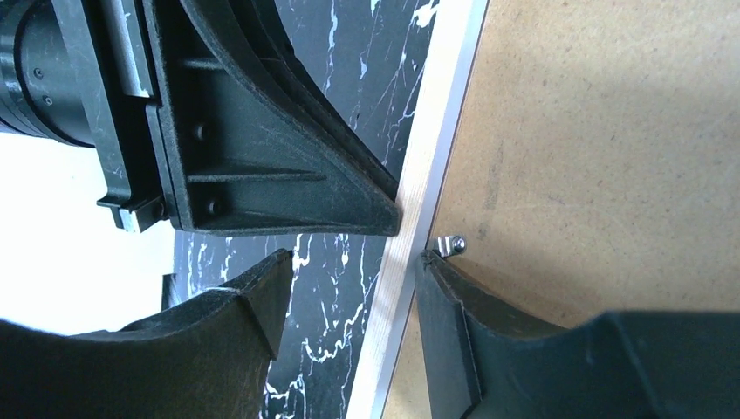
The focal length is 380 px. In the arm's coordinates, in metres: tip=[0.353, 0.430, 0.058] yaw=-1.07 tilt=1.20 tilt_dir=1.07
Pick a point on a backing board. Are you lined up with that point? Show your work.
Backing board: pixel (612, 130)
Going straight down, the gripper lands at: (386, 255)
Gap right in the picture ≈ 0.085 m
Gap up in the picture ≈ 0.038 m
Picture right, in the arm's axes = (cos(yaw), sin(yaw)) = (cos(-1.07), sin(-1.07)) = (0.480, -0.877)
Picture up, in the arm's axes = (-sin(yaw), cos(yaw)) = (0.877, 0.480)
Move = gap right · picture right + gap up · picture up = 0.085 · (0.480, -0.877) + 0.038 · (0.877, 0.480) = (0.074, -0.056) m
New position = tip + move = (0.353, 0.430) + (0.074, -0.056) = (0.427, 0.374) m
Distance to move = √(0.074² + (-0.056)²) = 0.093 m
Lined up (within 0.02 m)? 0.093 ≥ 0.02, so no
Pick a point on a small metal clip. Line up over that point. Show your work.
Small metal clip: pixel (451, 245)
Going straight down, the gripper lands at: (386, 255)
Gap right in the picture ≈ 0.029 m
Gap up in the picture ≈ 0.006 m
Picture right, in the arm's axes = (cos(yaw), sin(yaw)) = (cos(-1.07), sin(-1.07)) = (0.480, -0.877)
Picture up, in the arm's axes = (-sin(yaw), cos(yaw)) = (0.877, 0.480)
Move = gap right · picture right + gap up · picture up = 0.029 · (0.480, -0.877) + 0.006 · (0.877, 0.480) = (0.019, -0.023) m
New position = tip + move = (0.353, 0.430) + (0.019, -0.023) = (0.372, 0.407) m
Distance to move = √(0.019² + (-0.023)²) = 0.030 m
Already lined up (within 0.02 m)? 0.030 ≥ 0.02, so no
